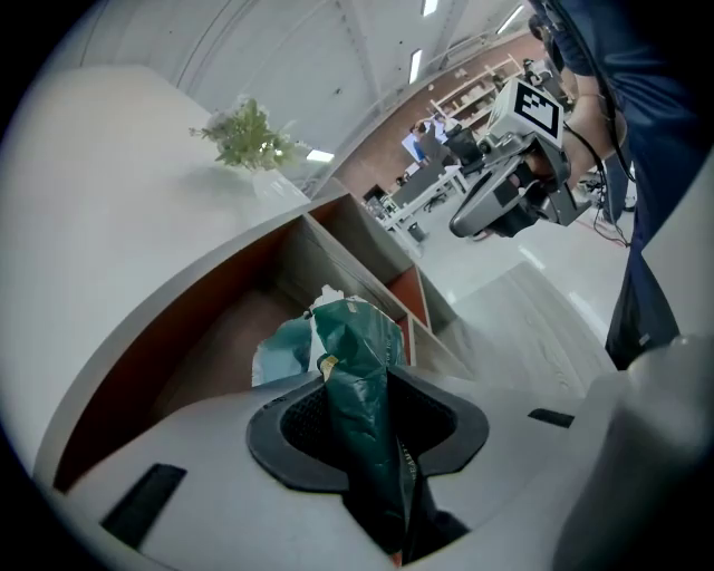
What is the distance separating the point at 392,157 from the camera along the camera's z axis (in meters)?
4.113

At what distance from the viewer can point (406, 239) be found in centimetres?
261.7

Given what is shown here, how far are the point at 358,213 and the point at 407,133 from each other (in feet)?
17.786

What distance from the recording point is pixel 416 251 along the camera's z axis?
2.669 m

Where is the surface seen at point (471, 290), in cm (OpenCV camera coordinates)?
(105.6, 5.7, 143.0)

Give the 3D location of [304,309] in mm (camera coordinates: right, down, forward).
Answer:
(-98, 43, 283)

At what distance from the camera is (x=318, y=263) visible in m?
0.226

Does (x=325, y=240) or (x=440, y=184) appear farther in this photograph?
(x=440, y=184)

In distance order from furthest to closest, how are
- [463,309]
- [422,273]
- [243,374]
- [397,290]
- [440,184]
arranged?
1. [440,184]
2. [463,309]
3. [422,273]
4. [397,290]
5. [243,374]

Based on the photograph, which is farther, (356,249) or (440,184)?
(440,184)

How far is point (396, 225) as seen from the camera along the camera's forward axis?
2.489 m

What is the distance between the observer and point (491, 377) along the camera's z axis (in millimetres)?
341

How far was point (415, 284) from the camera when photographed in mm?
409

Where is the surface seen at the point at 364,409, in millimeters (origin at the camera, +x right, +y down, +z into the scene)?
(2, 63, 73)

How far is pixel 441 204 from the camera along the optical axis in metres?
3.609

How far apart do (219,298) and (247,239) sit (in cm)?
7.2

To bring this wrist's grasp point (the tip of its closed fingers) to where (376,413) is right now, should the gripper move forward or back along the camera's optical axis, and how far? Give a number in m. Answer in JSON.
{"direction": "back", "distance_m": 0.036}

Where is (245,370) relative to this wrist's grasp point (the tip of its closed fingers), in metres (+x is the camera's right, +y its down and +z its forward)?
(-0.147, 0.052, 0.059)

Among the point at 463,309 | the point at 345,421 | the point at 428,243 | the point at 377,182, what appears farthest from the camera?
the point at 377,182

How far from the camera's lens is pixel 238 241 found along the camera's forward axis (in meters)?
0.111

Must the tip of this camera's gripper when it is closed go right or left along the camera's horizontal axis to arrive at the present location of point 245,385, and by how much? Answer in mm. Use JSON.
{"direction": "left", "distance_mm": 143}

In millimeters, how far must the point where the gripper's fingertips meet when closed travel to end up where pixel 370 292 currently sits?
137

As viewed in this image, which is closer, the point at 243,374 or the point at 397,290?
the point at 243,374

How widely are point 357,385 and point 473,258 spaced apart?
209.7 centimetres

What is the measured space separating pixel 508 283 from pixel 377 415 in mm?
654

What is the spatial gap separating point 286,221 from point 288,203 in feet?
0.419

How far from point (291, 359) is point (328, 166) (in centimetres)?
553.6
